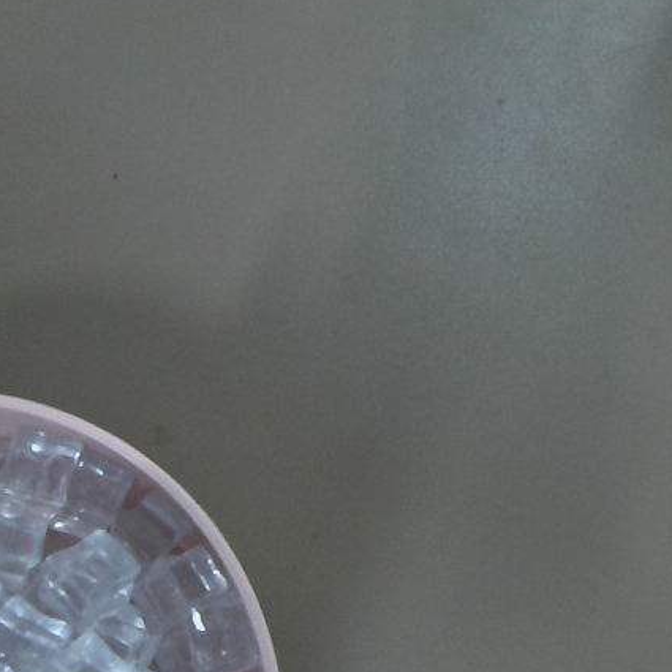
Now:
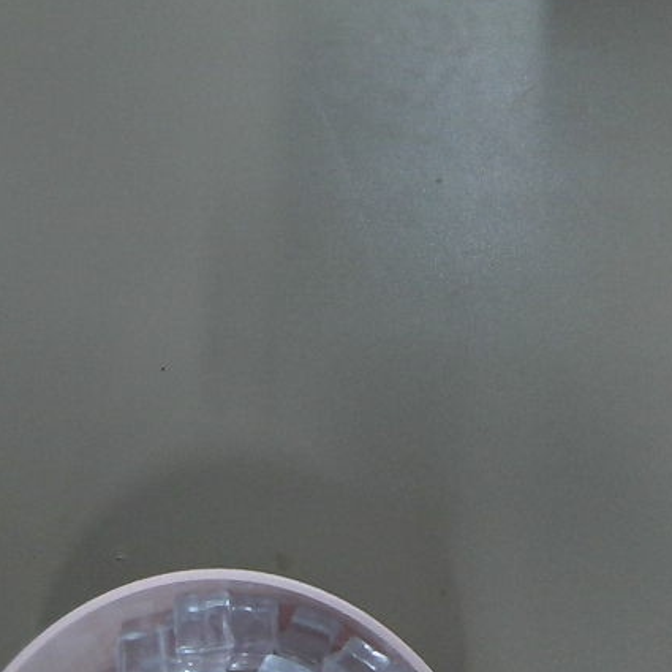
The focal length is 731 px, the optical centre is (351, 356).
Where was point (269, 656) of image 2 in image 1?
[100, 531]
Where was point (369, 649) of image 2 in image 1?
[211, 565]
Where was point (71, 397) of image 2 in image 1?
[1, 163]
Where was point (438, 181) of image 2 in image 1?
[500, 102]
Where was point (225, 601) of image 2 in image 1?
[75, 453]
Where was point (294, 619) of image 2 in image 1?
[145, 502]
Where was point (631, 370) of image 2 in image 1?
[609, 391]
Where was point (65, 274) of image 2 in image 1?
[48, 22]
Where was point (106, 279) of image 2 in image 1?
[92, 48]
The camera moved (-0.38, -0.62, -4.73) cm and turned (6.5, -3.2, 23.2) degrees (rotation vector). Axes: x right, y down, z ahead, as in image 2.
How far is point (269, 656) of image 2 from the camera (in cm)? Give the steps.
Same point in image 1: (100, 531)
Lens distortion: small
Without the rotation = (100, 531) rotated by (-6.5, 3.2, -23.2) degrees = (242, 696)
Disparity in y = 696 - 656 = 40 px
Pixels from centre = 696 - 356 = 340 px
Depth = (focal length * move down - pixels from centre * move ahead) / disparity = (731 * (-0.62) - 340 * (-4.73)) / 40 = (-453.22 - (-1608.2)) / 40 = 1154.98 / 40 = 28.9 cm
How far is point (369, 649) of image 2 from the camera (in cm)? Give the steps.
Same point in image 1: (211, 565)
Lens distortion: small
Without the rotation = (211, 565) rotated by (-6.5, 3.2, -23.2) degrees = (360, 687)
Disparity in y = 687 - 649 = 38 px
Pixels from centre = 687 - 356 = 331 px
Depth = (focal length * move down - pixels from centre * move ahead) / disparity = (731 * (-0.62) - 331 * (-4.73)) / 38 = (-453.22 - (-1565.63)) / 38 = 1112.41 / 38 = 29.3 cm
